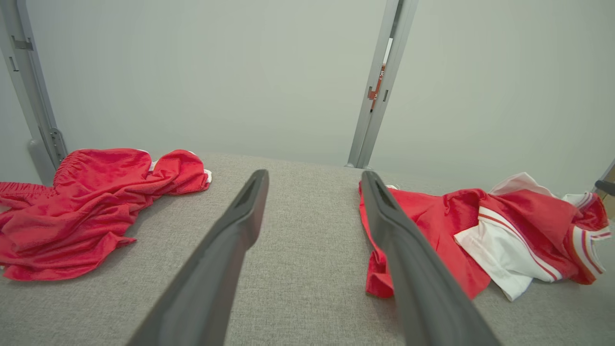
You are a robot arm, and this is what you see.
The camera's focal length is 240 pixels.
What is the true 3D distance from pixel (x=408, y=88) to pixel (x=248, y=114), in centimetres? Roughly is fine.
50 cm.
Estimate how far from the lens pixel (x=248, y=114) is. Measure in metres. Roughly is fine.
0.74 m.
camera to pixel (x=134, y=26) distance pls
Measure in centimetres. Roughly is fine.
62 cm.
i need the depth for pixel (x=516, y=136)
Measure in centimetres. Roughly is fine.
78 cm.
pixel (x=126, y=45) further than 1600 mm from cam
No.
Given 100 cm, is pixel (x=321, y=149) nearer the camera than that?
Yes.
